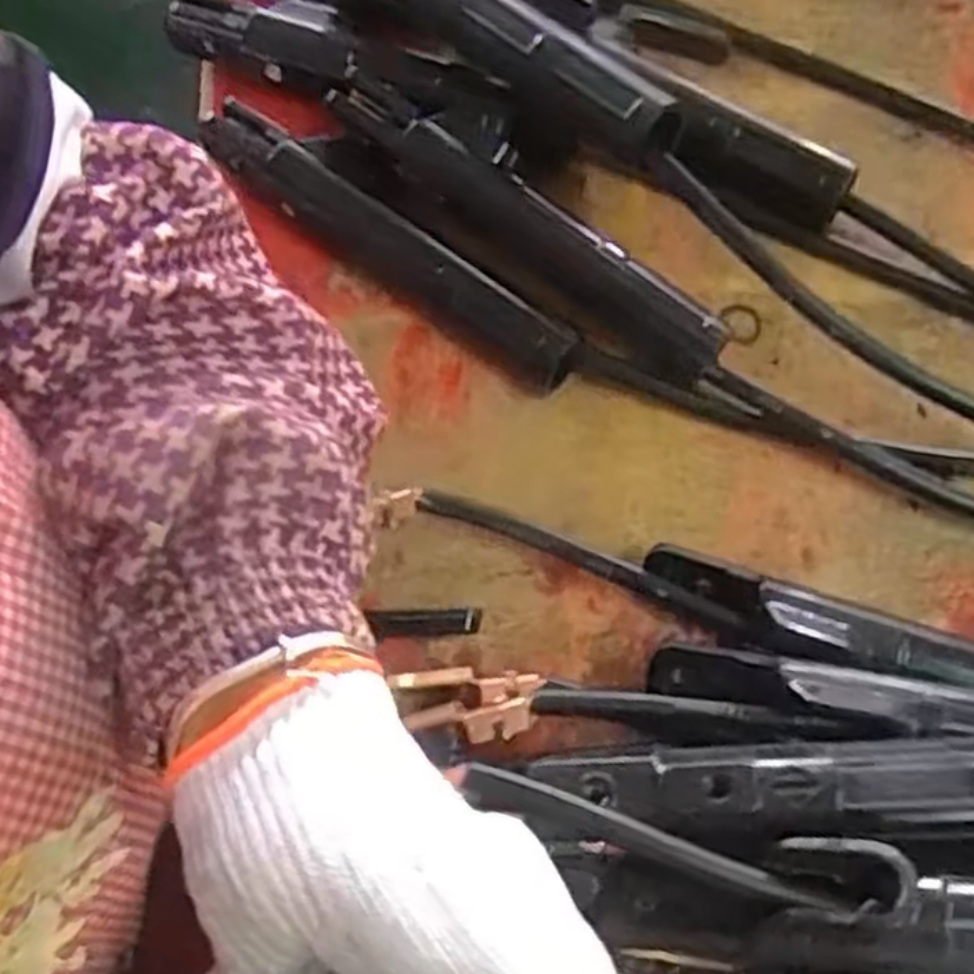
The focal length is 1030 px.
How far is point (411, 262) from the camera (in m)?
0.423
